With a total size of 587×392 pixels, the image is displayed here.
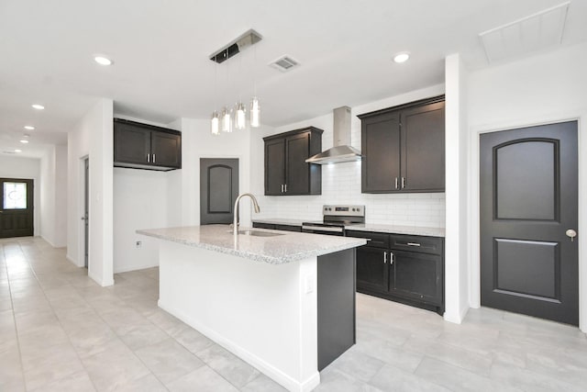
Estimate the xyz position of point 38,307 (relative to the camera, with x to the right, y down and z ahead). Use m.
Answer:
(-2.97, 1.29, 3.36)

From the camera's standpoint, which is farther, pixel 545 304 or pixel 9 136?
pixel 9 136

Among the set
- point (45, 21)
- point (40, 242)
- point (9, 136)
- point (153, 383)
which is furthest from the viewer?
point (40, 242)

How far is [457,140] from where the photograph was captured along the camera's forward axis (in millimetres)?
2887

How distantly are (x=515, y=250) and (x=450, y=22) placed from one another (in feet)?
7.77

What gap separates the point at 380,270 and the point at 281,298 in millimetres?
1955

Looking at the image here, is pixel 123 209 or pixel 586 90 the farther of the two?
pixel 123 209

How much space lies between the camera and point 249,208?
212 inches

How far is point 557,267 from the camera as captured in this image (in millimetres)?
2846

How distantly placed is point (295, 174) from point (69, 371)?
12.1 feet

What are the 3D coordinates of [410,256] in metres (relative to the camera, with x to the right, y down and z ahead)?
(1.33, 0.69, 3.29)

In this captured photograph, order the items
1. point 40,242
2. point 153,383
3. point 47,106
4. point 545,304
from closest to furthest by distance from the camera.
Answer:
point 153,383
point 545,304
point 47,106
point 40,242

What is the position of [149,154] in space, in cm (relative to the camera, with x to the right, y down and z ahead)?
(-236, -68, 474)

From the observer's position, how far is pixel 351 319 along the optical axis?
2447mm

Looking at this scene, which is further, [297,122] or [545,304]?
[297,122]

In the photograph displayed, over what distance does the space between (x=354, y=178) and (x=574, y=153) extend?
2496 mm

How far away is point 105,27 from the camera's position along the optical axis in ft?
7.83

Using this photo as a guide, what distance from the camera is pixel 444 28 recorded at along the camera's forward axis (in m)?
2.45

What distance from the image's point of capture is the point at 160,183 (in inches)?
218

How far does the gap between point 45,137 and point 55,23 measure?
18.4 ft

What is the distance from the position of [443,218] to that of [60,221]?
898cm

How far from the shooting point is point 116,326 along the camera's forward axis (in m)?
2.84

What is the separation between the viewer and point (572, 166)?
2.77 metres
